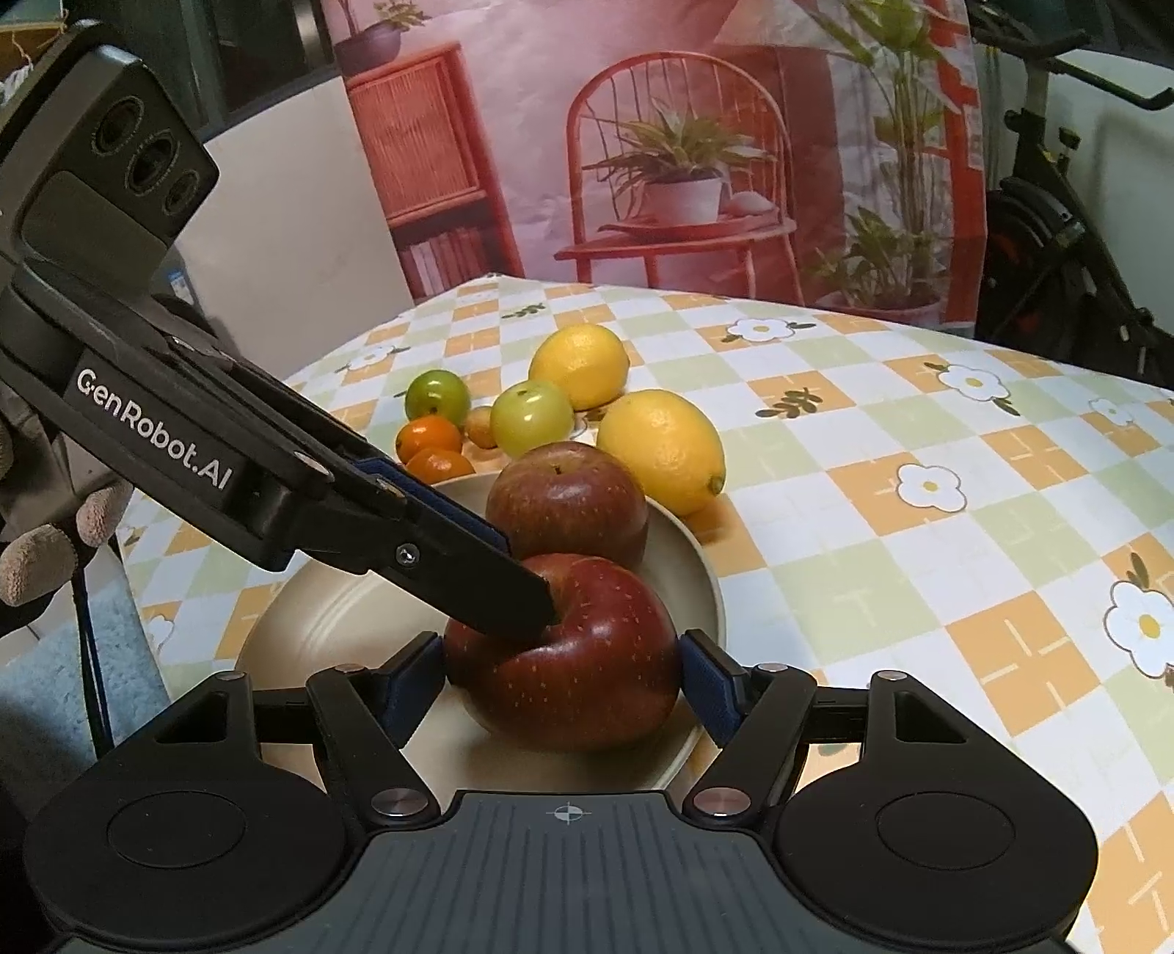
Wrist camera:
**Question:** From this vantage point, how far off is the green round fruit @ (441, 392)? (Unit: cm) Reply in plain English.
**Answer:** It's roughly 34.1 cm from the lens.

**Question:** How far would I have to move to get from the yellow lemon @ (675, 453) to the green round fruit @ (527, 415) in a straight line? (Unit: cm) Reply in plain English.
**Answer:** Straight line: 9.9 cm.

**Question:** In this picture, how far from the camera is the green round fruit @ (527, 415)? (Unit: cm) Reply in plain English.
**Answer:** Approximately 29.4 cm.

